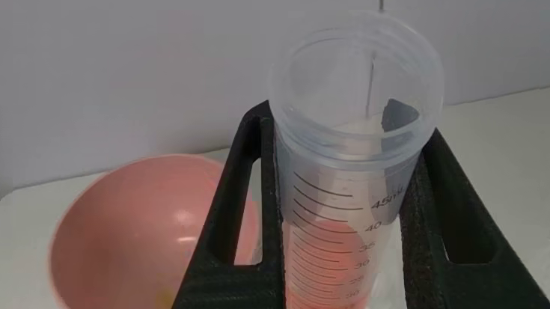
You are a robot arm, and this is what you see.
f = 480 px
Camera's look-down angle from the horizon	49 deg
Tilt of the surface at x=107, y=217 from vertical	21 deg
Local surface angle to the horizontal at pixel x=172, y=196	52 deg
